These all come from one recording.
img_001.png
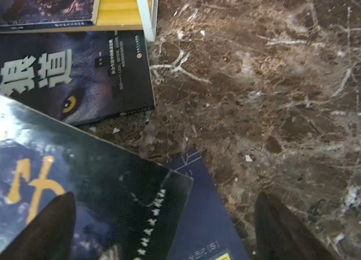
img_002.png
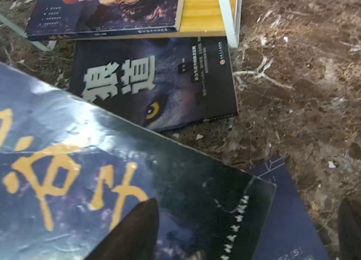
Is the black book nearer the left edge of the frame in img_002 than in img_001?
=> no
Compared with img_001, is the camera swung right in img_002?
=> no
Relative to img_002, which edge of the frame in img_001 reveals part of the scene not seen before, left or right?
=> right
